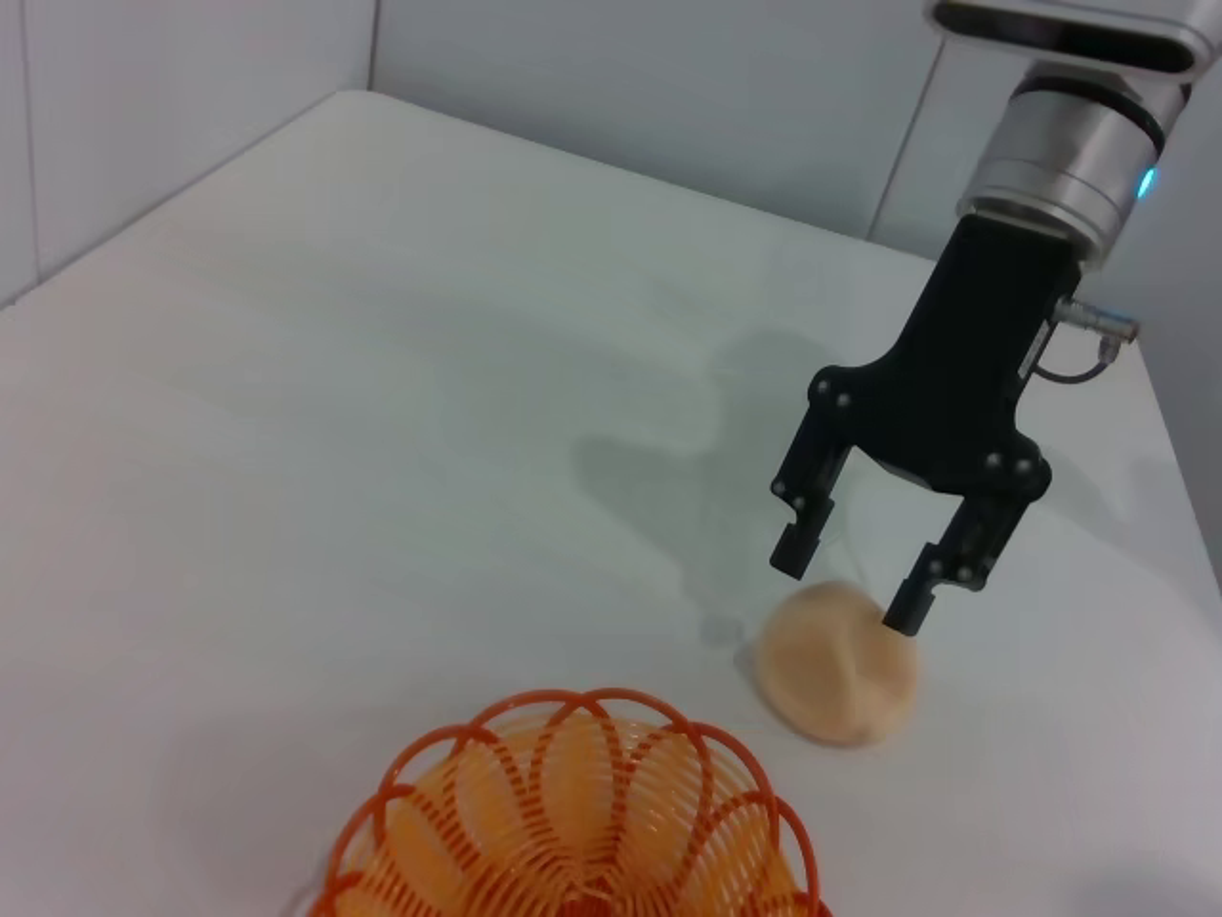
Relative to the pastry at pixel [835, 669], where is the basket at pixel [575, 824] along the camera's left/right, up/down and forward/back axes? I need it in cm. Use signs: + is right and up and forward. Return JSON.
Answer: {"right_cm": -9.6, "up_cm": -3.7, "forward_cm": -6.8}
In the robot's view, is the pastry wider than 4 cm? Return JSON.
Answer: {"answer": true}
